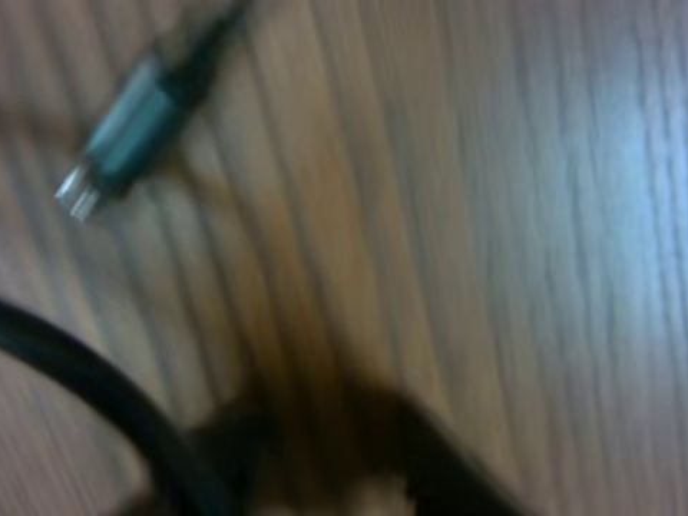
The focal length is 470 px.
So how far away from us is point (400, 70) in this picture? 8 cm
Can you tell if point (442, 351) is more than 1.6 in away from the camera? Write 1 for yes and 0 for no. 1
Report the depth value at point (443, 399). 10 cm
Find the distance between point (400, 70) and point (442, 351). 5 cm
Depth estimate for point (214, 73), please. 8 cm
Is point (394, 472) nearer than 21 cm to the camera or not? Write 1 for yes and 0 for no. 1
